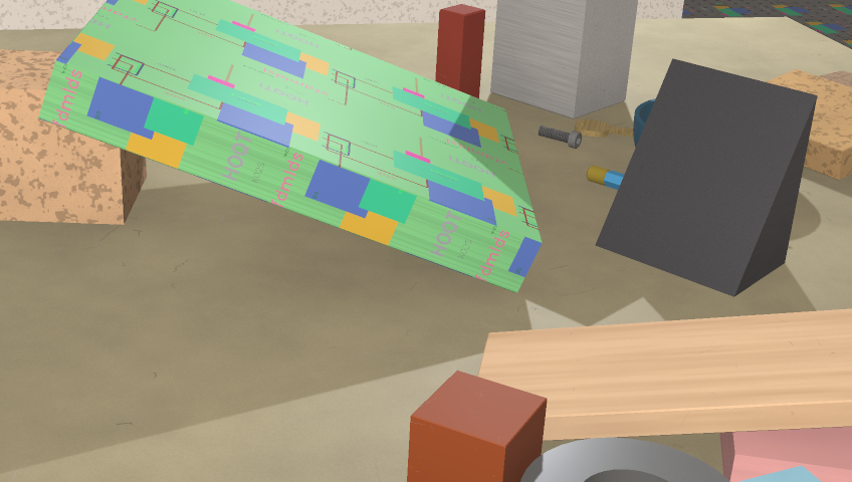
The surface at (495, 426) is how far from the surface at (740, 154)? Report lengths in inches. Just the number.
8.7

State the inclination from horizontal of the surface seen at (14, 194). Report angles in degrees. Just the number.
90

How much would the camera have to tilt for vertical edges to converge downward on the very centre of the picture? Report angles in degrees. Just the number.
65

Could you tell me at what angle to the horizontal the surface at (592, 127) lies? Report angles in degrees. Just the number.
2

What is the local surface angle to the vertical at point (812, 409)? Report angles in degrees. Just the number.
1

